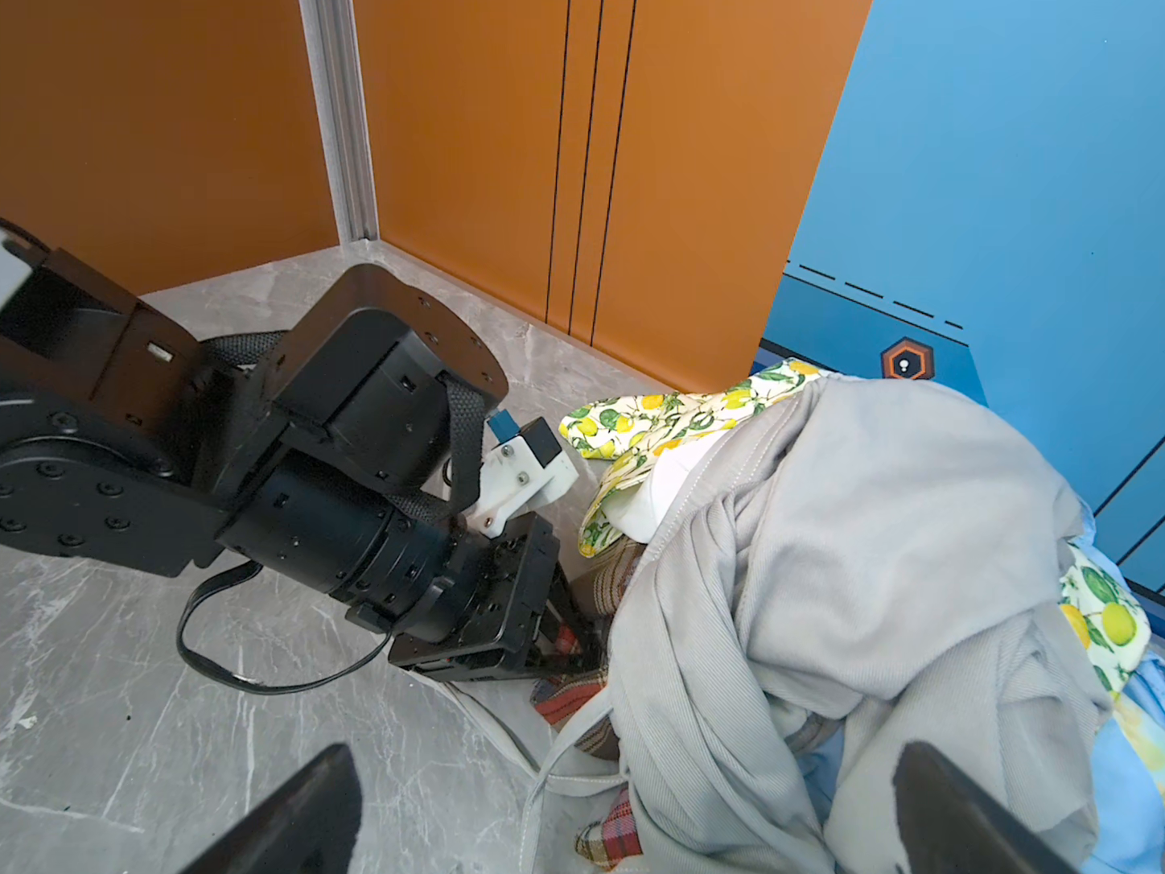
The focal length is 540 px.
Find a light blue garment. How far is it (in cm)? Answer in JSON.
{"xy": [1119, 869], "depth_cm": 26.9}
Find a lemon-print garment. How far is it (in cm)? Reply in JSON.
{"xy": [598, 430], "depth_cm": 47.4}
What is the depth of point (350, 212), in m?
0.80
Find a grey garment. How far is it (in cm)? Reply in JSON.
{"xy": [845, 578], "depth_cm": 21.7}
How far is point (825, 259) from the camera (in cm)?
49.8
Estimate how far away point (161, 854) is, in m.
0.25
